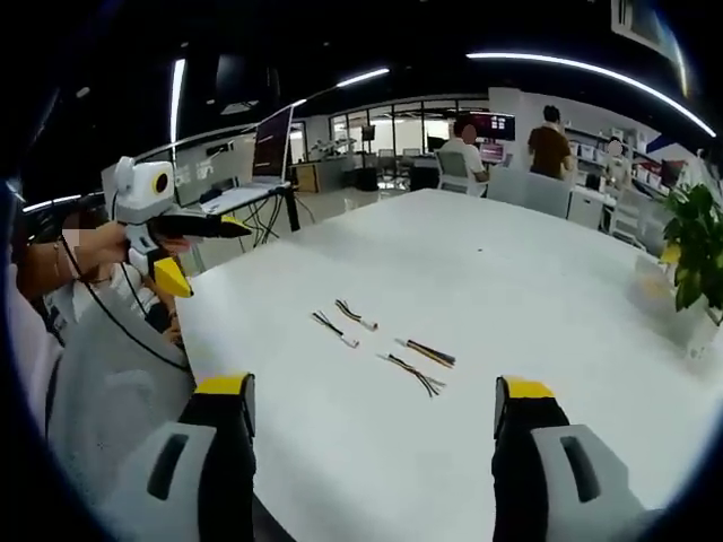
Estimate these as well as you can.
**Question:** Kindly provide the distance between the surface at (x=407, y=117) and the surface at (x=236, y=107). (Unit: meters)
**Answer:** 4.045 m

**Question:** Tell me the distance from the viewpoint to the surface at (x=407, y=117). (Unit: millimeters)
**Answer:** 4950 mm

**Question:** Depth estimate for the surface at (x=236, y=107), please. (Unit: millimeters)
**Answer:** 3597 mm

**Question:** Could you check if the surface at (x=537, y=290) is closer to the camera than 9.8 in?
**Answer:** No

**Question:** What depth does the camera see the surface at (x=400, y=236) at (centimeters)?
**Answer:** 60.8 cm

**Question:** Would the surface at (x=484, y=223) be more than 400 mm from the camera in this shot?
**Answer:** Yes

